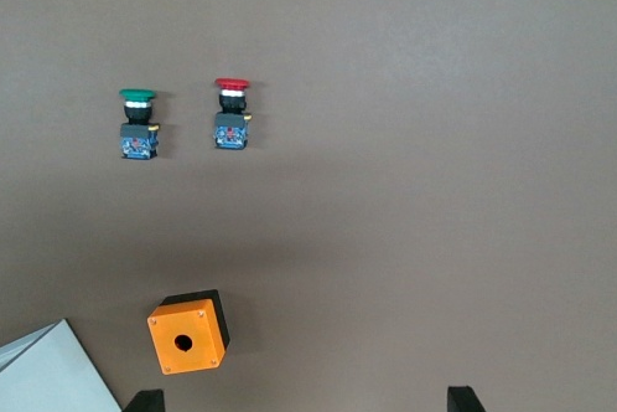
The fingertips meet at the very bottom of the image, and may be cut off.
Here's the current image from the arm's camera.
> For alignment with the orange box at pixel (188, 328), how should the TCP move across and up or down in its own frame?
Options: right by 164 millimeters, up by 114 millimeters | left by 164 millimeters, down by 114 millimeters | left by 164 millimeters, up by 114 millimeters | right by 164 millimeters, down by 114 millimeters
left by 164 millimeters, down by 114 millimeters
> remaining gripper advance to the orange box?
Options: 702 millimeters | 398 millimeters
398 millimeters
